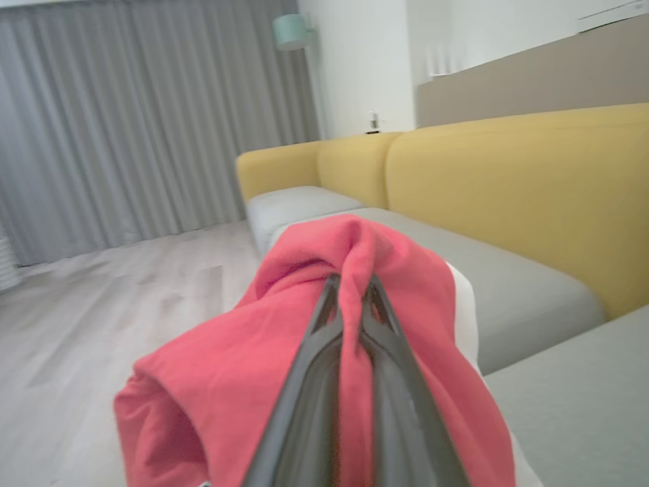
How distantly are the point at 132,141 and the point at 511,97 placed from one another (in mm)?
3113

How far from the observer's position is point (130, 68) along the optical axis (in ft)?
9.71

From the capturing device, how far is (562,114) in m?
0.78

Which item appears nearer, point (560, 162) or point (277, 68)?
point (560, 162)

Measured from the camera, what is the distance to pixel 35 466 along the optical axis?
0.88 m

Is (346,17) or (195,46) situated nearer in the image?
(346,17)

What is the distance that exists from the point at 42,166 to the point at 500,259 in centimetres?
364.3

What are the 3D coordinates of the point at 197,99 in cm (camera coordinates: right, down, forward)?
(-116.4, -132.6, 316.3)

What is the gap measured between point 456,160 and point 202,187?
282.7 centimetres

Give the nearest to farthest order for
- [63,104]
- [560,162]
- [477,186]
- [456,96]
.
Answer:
[560,162] < [477,186] < [456,96] < [63,104]

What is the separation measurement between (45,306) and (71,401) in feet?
4.04

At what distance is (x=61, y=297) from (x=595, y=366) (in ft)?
8.67

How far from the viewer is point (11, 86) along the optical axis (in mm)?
2757

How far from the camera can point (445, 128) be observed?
1.20 meters

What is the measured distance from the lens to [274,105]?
3364mm

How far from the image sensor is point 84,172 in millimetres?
3056

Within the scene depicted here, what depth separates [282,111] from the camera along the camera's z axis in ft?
11.15

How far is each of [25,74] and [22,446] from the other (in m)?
3.06

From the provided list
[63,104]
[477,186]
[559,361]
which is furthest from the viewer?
[63,104]

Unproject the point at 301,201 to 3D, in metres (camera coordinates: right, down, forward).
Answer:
(-0.129, -0.247, 1.969)

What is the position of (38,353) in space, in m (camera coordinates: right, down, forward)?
(-1.257, 0.483, 1.480)

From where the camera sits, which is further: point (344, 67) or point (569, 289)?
point (344, 67)

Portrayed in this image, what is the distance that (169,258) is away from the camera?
2.57m
